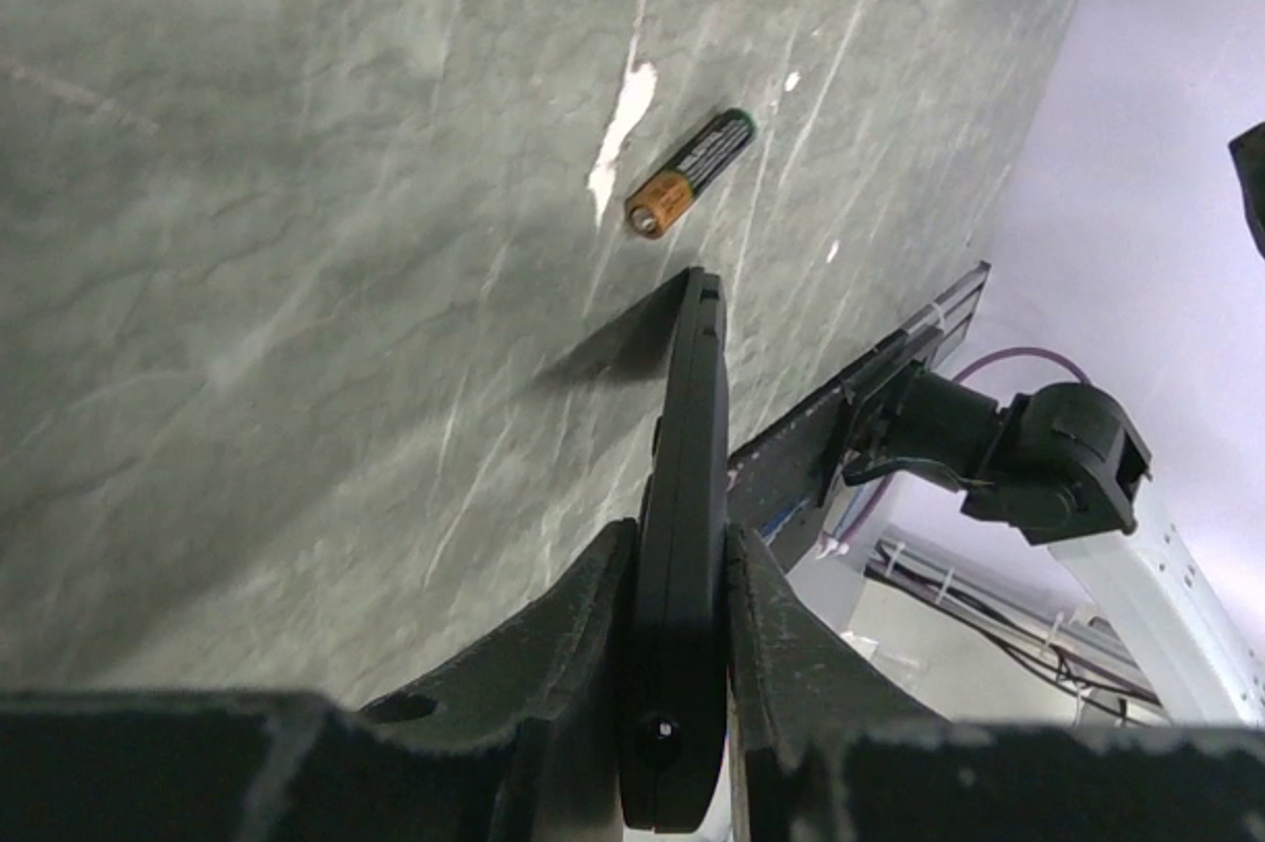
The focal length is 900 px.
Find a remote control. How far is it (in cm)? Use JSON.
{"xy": [682, 493], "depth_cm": 12.8}
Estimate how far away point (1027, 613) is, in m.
0.853
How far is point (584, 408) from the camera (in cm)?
21.5
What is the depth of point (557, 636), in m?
0.093
